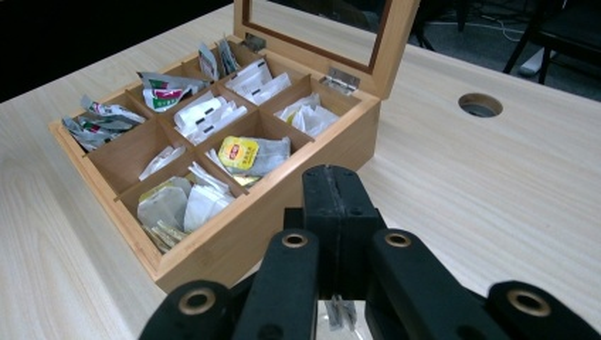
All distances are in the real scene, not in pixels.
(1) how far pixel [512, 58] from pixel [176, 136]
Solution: approximately 119.6 cm
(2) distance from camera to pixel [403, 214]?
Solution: approximately 28.3 cm
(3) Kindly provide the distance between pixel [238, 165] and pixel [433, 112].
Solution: approximately 25.1 cm
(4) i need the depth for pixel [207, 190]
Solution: approximately 24.2 cm
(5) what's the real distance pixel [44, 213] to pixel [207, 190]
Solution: approximately 21.3 cm
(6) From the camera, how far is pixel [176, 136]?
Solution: approximately 28.0 cm
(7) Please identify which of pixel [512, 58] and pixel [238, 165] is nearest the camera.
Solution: pixel [238, 165]
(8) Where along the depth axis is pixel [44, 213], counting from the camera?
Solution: approximately 32.1 cm
